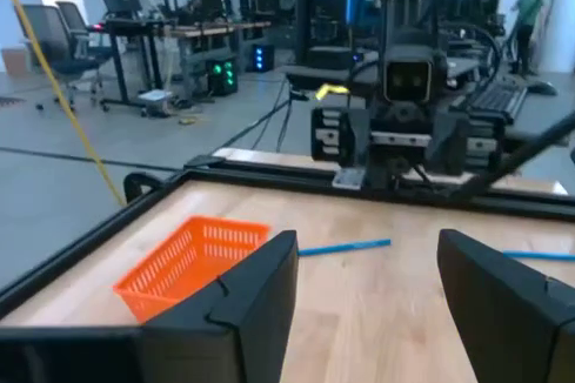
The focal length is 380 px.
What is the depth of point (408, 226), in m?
0.600
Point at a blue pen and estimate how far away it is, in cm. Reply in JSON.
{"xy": [376, 243], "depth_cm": 54.8}
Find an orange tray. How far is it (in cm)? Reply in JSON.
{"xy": [212, 242], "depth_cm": 49.8}
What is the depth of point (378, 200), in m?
0.674
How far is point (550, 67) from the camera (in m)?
4.877
